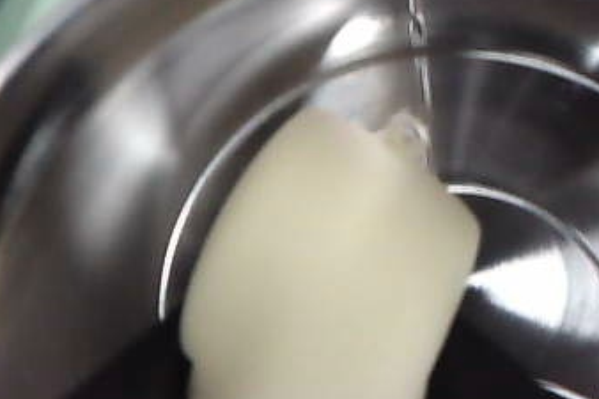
Estimate how far from the lens the smooth cylindrical bun is.
A. 5 cm
B. 9 cm
C. 2 cm
D. 3 cm
Answer: B
